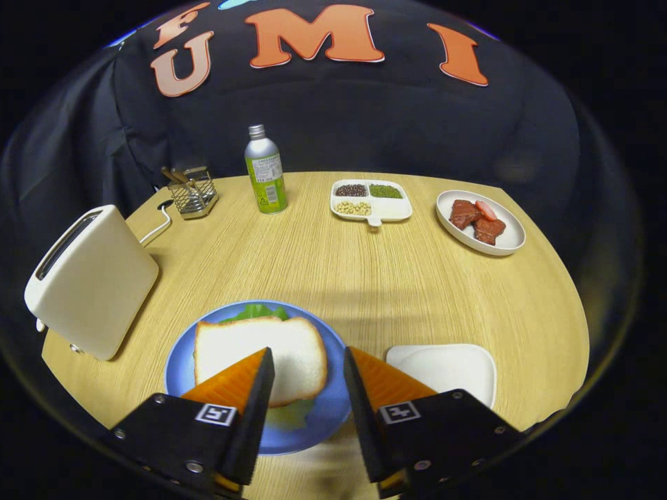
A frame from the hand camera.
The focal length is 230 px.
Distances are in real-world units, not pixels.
d(the spot at 467,144, the spot at 253,182)	59.8 centimetres
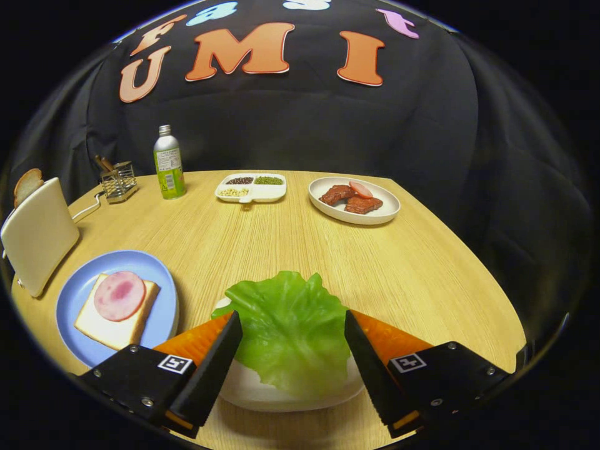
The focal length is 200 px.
d(the spot at 277,198, the spot at 139,254)	29.0 centimetres
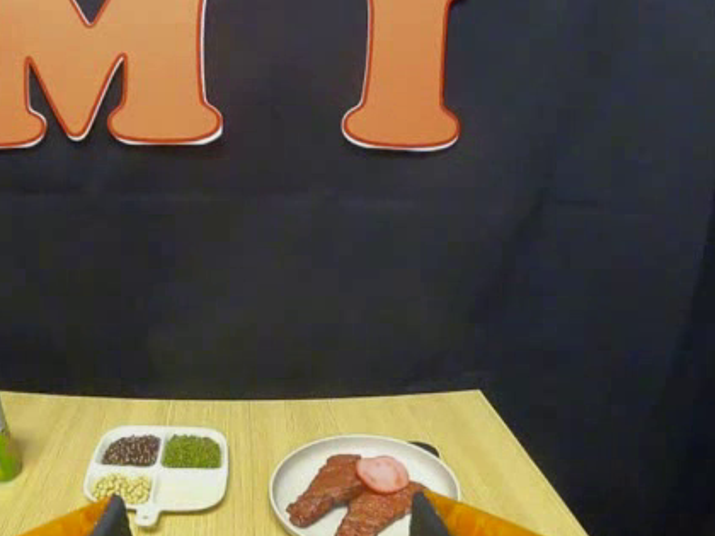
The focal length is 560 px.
d(the spot at 382,475, the spot at 125,364)	45.4 centimetres
